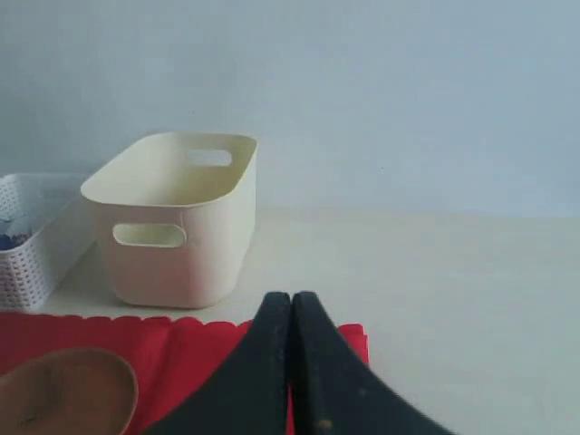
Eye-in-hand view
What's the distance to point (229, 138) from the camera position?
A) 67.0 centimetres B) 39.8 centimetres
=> A)
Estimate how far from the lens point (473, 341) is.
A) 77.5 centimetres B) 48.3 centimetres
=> B)
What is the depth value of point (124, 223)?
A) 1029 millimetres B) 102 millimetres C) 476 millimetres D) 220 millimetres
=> C)
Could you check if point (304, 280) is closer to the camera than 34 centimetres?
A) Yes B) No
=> B)
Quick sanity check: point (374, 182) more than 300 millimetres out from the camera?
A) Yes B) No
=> A)
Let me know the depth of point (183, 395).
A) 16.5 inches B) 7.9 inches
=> A)
